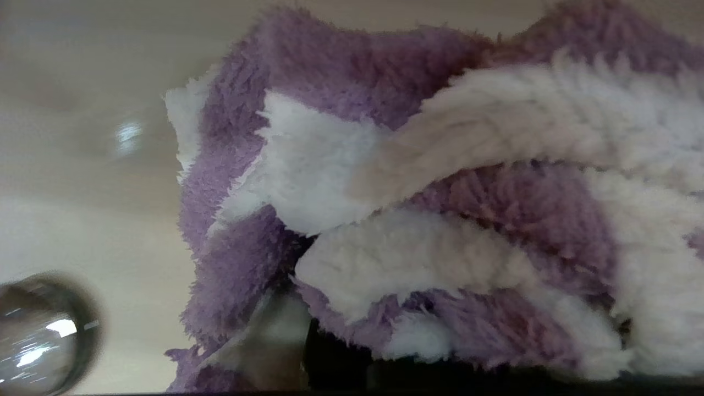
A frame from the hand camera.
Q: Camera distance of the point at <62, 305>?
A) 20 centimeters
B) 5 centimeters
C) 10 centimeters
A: A) 20 centimeters
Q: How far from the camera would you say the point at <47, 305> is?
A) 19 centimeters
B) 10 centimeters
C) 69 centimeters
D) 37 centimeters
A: A) 19 centimeters
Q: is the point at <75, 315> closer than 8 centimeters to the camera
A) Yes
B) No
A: B) No
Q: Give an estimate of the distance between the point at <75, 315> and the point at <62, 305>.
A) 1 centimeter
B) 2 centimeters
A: A) 1 centimeter
